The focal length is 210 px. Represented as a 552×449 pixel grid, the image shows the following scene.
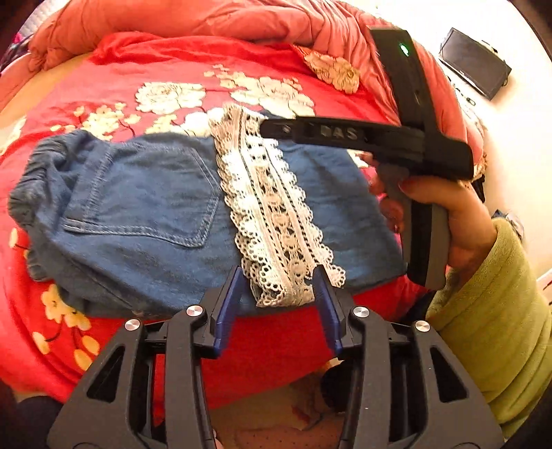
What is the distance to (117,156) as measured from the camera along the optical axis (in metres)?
0.133

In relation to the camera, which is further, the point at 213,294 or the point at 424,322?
the point at 213,294

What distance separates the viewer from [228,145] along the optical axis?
0.184 meters

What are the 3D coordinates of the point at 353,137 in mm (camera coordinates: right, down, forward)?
(46, -49, 113)

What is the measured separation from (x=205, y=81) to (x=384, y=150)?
0.338 metres

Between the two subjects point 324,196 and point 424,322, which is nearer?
point 424,322

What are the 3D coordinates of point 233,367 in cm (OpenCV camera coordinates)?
(-2.9, 10.0, 11.8)

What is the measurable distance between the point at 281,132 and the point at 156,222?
0.118 m

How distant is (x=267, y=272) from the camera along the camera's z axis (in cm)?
12.5

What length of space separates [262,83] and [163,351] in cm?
43.3

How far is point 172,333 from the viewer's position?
0.062 metres

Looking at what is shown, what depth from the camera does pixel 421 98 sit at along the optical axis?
0.303 ft

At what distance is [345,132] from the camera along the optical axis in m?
0.115

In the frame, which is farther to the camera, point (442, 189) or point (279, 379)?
point (279, 379)

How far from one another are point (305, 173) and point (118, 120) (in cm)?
24.6

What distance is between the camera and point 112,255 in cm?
9.2

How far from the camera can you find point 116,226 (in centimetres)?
10.5

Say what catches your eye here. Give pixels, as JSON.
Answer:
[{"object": "green sleeve", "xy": [500, 304]}]
